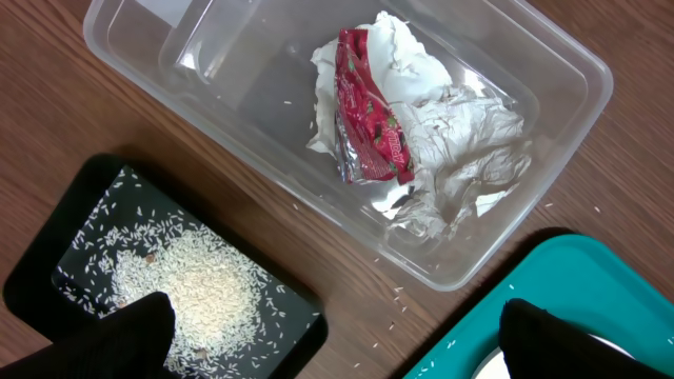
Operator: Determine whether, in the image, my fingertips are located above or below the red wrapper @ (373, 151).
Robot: Below.
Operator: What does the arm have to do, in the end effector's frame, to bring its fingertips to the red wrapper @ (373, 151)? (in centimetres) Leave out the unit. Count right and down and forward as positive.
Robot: [2.9, 2.2, 19.5]
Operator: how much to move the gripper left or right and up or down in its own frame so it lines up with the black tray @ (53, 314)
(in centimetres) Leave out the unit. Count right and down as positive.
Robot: [-29.4, 19.7]
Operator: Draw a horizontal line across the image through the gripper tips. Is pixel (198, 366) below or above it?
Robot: Below.
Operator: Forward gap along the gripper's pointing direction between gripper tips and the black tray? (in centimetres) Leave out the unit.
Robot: 18.6
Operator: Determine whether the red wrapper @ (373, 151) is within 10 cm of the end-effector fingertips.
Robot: No.
